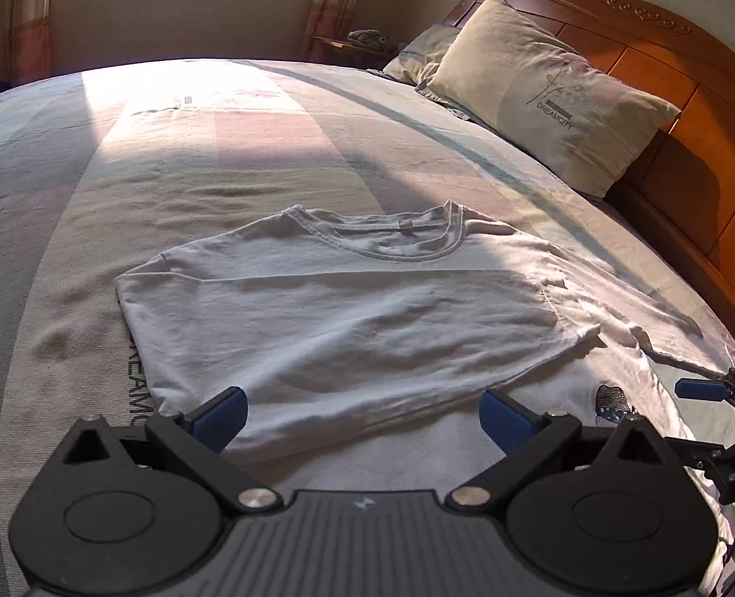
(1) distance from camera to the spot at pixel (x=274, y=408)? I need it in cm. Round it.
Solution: 19 centimeters
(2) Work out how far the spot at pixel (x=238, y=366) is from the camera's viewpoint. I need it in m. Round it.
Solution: 0.21 meters
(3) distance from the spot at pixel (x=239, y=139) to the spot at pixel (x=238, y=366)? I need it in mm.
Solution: 375 millimeters
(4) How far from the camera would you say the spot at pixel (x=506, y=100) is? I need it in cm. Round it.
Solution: 79 centimeters
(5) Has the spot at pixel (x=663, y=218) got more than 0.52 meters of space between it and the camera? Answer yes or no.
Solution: Yes
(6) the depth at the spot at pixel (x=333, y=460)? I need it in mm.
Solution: 188 millimeters
